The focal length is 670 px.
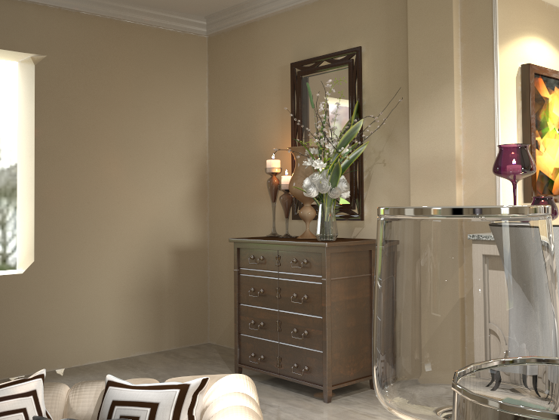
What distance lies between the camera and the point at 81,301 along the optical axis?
4335mm

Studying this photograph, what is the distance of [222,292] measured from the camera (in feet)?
15.9

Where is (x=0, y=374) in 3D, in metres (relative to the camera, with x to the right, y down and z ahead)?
(-1.63, 0.96, 4.02)

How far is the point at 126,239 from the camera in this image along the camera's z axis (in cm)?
454

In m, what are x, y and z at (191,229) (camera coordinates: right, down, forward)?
(-0.63, 0.14, 4.88)

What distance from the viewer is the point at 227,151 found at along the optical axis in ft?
15.7

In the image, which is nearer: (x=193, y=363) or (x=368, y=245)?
(x=368, y=245)

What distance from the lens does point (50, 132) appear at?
4202 millimetres

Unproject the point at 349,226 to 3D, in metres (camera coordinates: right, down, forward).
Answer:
(0.41, 0.09, 3.88)

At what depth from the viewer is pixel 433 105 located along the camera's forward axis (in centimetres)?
335

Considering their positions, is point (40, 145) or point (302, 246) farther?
point (40, 145)

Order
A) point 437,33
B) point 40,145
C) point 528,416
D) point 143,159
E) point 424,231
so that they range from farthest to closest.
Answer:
1. point 143,159
2. point 40,145
3. point 437,33
4. point 424,231
5. point 528,416

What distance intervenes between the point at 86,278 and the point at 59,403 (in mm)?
2750

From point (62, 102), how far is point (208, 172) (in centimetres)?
117

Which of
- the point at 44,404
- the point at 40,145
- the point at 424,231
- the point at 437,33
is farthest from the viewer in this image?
the point at 40,145

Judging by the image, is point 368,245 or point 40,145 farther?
point 40,145

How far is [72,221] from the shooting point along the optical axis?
4.30 metres

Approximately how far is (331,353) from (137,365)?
4.84 feet

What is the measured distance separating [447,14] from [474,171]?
79 cm

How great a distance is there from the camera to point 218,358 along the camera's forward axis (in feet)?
14.6

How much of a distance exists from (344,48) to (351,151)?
0.72 meters

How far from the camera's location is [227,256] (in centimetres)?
479

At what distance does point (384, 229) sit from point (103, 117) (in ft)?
12.5
